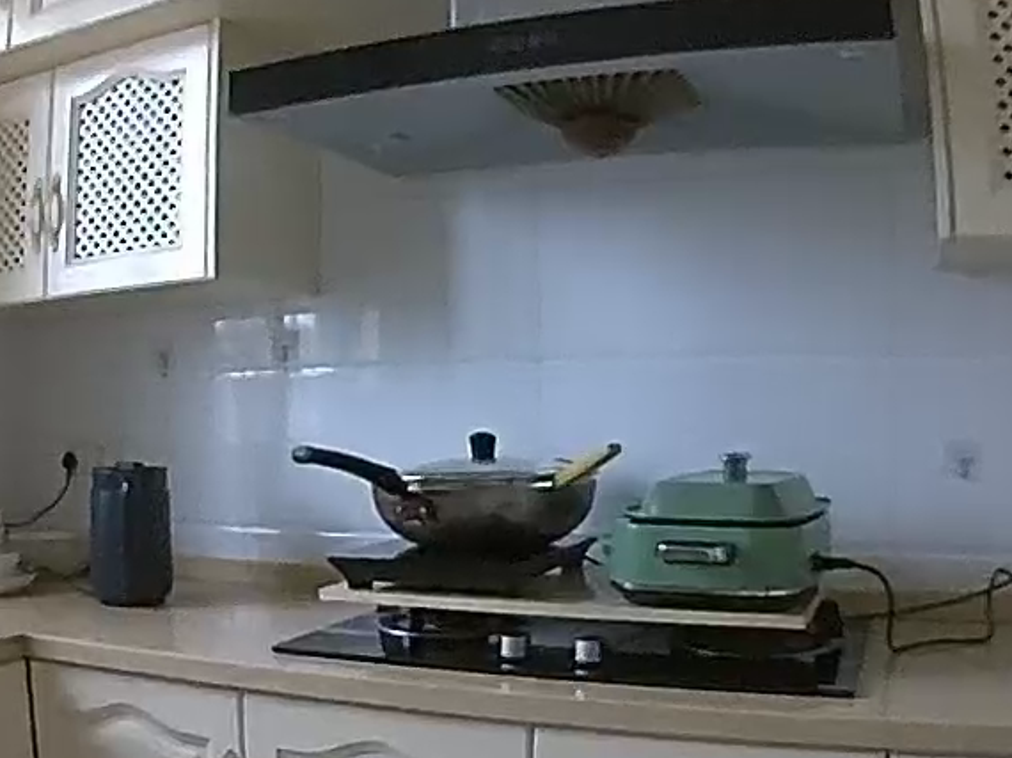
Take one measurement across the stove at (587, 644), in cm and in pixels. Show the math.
Physical size ≈ 84.4 cm
Endpoints: (299, 635), (860, 653)
Size in the image = √((860 - 299)² + (653 - 635)²) = 561 px
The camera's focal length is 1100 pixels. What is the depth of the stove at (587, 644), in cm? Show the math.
Distance = focal length · physical size / size in the image = 1100 · 84.4 / 561 = 165.5 cm
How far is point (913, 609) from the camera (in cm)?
166.7
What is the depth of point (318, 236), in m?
2.086
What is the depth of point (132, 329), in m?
2.309
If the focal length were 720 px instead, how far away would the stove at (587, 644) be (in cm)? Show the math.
Distance = focal length · physical size / size in the image = 720 · 84.4 / 561 = 108.3 cm
